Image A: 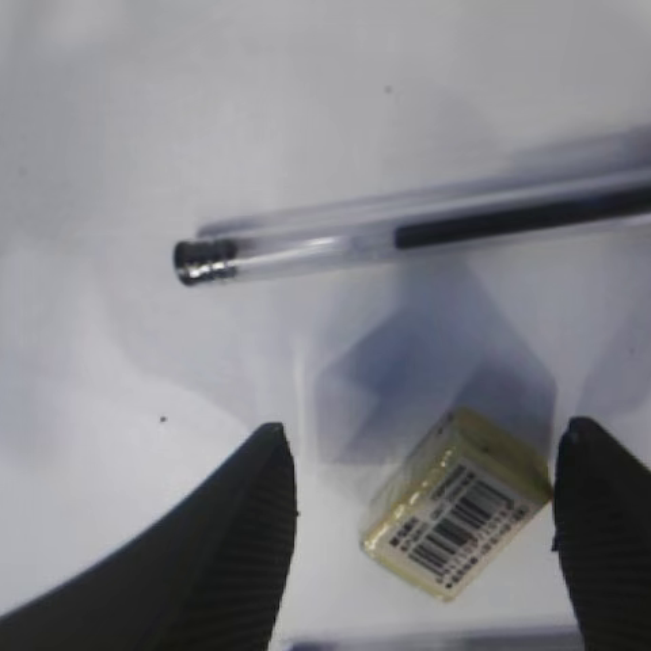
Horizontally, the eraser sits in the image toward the right.
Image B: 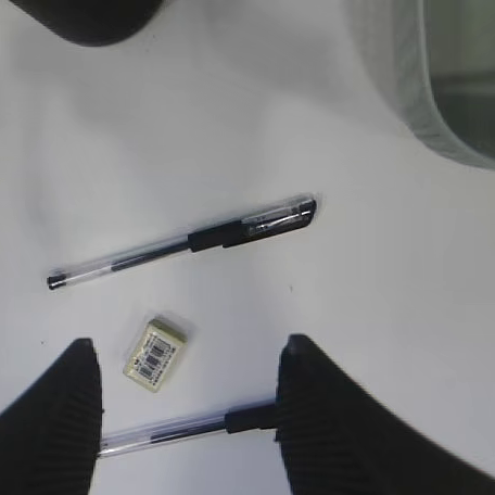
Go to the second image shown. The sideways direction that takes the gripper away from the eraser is right.
